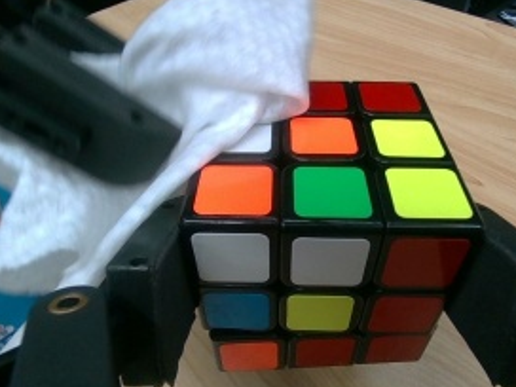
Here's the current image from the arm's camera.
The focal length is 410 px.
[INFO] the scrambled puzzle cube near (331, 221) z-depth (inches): 2.7
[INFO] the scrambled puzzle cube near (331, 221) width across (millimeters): 51
